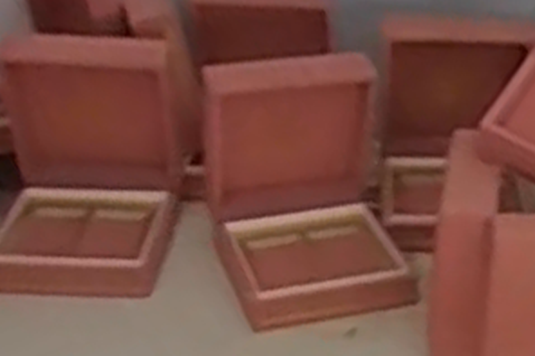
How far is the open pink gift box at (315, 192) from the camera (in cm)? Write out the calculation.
Edge pixels: (278, 59), (326, 319)
True size ≈ 14.1 cm
Size in the image = √((326 - 278)² + (319 - 59)²) = 264 px
Focal length ≈ 1140 px
Distance from the camera = focal length × true size / size in the image = 1140 × 14.1 / 264 = 60.9 cm
